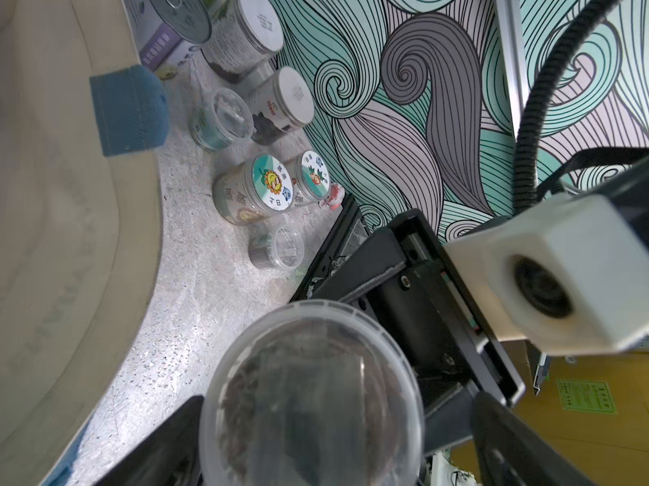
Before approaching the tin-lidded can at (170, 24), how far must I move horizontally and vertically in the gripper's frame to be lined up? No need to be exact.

0.18 metres left; 0.16 metres up

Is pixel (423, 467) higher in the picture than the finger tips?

no

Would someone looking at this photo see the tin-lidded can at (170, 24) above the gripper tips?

yes

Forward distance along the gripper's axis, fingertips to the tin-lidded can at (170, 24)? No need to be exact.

0.31 metres

